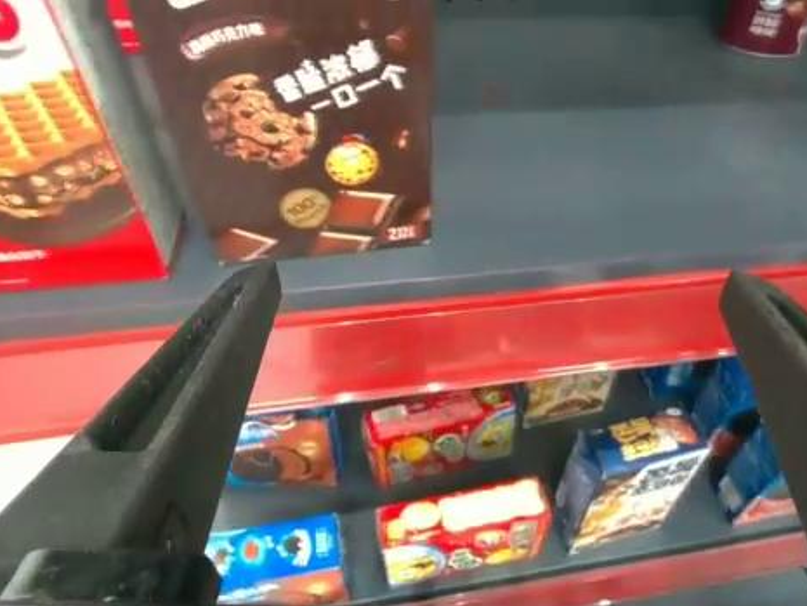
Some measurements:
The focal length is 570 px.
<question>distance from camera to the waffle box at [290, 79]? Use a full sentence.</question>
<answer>The camera is separated from the waffle box at [290, 79] by 18.4 cm.</answer>
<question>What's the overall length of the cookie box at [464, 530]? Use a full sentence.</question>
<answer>The real-world length of the cookie box at [464, 530] comes to approximately 14.5 cm.</answer>
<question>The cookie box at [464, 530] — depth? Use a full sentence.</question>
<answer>The camera sees the cookie box at [464, 530] at a depth of 47.1 cm.</answer>
